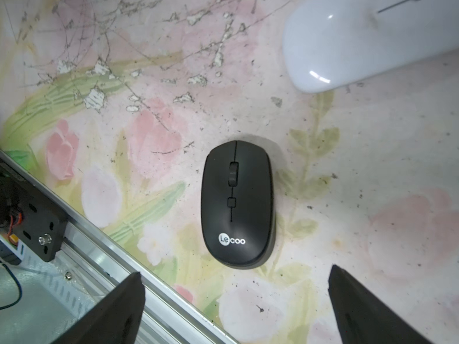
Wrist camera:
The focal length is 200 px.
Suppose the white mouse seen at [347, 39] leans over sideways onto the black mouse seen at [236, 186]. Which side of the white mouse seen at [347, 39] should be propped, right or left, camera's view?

left

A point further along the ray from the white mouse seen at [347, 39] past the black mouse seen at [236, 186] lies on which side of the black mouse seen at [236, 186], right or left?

left

